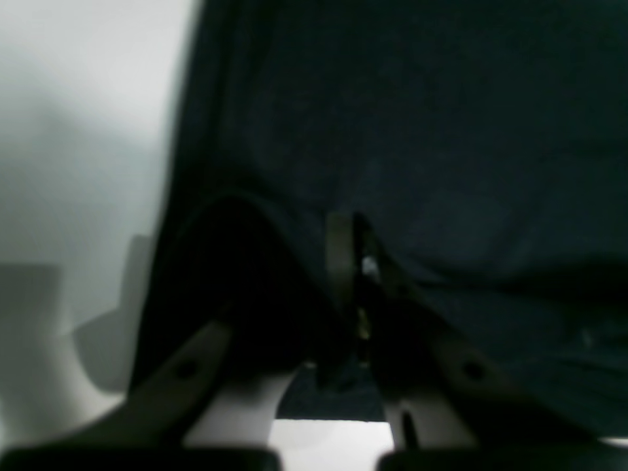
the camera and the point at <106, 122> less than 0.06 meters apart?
no
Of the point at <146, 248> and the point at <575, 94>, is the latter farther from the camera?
yes
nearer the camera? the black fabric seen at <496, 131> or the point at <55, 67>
the point at <55, 67>
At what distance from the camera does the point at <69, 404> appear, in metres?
0.132 meters
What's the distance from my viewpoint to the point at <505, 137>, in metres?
0.175 meters
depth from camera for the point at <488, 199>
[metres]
0.168 meters
